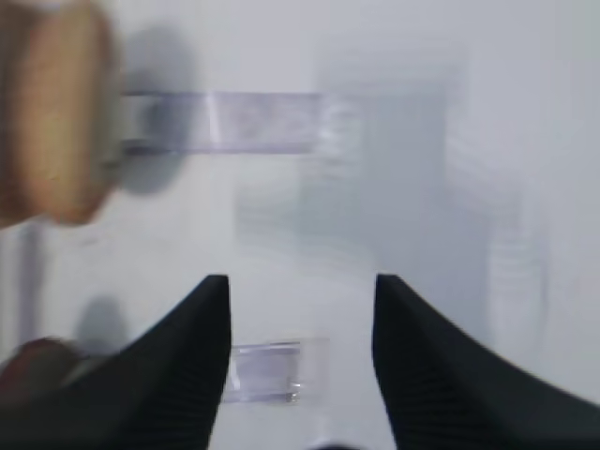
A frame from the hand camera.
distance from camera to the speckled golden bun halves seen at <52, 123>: 16 cm
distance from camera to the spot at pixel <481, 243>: 28 cm
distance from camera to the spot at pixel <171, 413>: 7 cm
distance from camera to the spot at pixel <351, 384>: 28 cm
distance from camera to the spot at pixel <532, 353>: 29 cm
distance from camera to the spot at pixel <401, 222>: 27 cm
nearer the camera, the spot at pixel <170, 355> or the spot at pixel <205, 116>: The spot at pixel <170, 355>
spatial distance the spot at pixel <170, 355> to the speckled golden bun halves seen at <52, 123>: 12 cm
